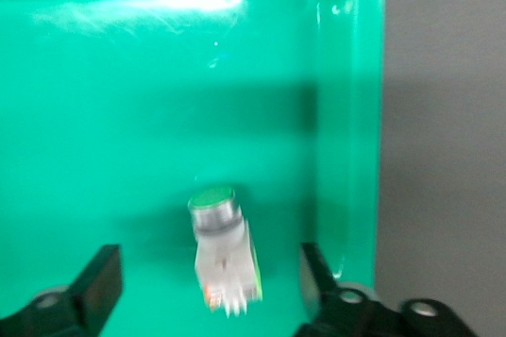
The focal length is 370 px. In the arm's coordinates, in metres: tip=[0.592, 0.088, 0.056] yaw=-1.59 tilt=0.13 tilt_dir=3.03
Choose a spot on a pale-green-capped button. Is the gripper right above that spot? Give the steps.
Pale-green-capped button: pixel (223, 248)
Going straight down, the gripper lands at: (214, 243)
Offset right in the image ≈ 0.004 m
Offset up in the image ≈ -0.003 m
Image right, in the arm's axes = (cos(yaw), sin(yaw)) = (cos(-1.59), sin(-1.59)) = (-0.019, -1.000)
Image up, in the arm's axes = (-sin(yaw), cos(yaw)) = (1.000, -0.019)
Move = offset right × image right + offset up × image up = 0.004 × (-0.019, -1.000) + (-0.003) × (1.000, -0.019) = (-0.003, -0.004) m
Target = tip + move = (0.592, 0.088) + (-0.003, -0.004) = (0.589, 0.084) m
Distance to move = √((-0.003)² + (-0.004)²) = 0.005 m
Lined up (within 0.02 m)? 0.005 < 0.02, so yes
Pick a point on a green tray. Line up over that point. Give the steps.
Green tray: pixel (118, 92)
Going straight down, the gripper lands at: (214, 243)
Offset right in the image ≈ -0.052 m
Offset up in the image ≈ 0.076 m
Image right, in the arm's axes = (cos(yaw), sin(yaw)) = (cos(-1.59), sin(-1.59)) = (-0.019, -1.000)
Image up, in the arm's axes = (-sin(yaw), cos(yaw)) = (1.000, -0.019)
Move = offset right × image right + offset up × image up = -0.052 × (-0.019, -1.000) + 0.076 × (1.000, -0.019) = (0.077, 0.051) m
Target = tip + move = (0.592, 0.088) + (0.077, 0.051) = (0.669, 0.139) m
Distance to move = √(0.077² + 0.051²) = 0.092 m
Already lined up (within 0.02 m)? 0.092 ≥ 0.02, so no
